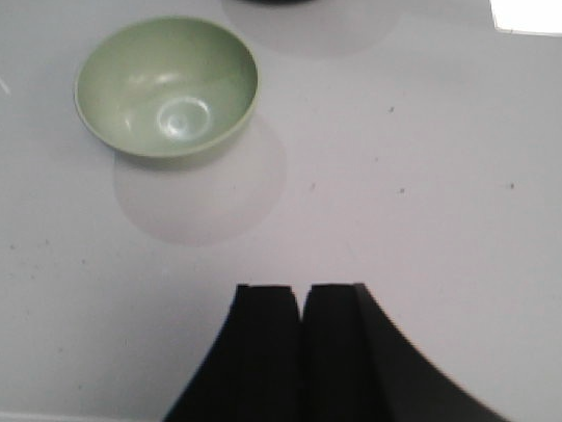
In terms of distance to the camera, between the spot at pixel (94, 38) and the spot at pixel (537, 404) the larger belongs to the spot at pixel (94, 38).
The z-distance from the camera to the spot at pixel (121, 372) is 34 centimeters.
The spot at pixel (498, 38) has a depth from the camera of 47 centimeters.
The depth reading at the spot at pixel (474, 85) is 45 centimeters.
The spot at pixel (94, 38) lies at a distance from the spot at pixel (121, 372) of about 29 centimeters.
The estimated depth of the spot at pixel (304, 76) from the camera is 45 centimeters.
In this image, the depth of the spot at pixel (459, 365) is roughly 35 centimeters.
